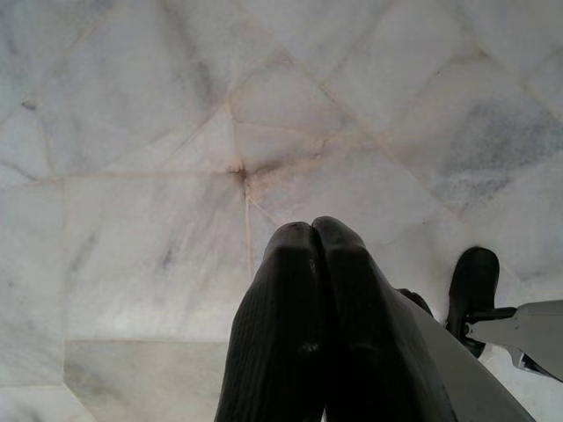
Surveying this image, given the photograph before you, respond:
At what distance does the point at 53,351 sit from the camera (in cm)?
65.9

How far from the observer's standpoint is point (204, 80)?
2.145 feet

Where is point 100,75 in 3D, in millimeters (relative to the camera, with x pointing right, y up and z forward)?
(-345, 253, 671)

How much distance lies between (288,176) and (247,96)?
164 millimetres

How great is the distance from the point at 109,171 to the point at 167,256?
0.193 metres

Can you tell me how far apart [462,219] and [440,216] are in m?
0.037

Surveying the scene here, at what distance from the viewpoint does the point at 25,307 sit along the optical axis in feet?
2.182

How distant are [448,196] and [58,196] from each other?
709 mm

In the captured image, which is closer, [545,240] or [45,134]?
[545,240]

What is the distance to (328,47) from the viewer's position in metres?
0.633

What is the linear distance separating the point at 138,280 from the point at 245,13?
0.528 meters

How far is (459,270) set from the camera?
59.9 cm

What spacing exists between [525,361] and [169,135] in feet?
2.118

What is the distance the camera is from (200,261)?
642mm

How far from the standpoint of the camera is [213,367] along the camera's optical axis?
63.3 cm

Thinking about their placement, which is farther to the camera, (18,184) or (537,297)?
(18,184)

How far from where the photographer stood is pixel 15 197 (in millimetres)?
673

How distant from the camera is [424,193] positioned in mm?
610

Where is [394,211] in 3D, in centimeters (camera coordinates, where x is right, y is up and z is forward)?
(19.3, -0.5, 61.3)

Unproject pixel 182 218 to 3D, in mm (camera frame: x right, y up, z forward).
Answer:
(-183, -18, 649)

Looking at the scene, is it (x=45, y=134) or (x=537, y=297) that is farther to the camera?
(x=45, y=134)
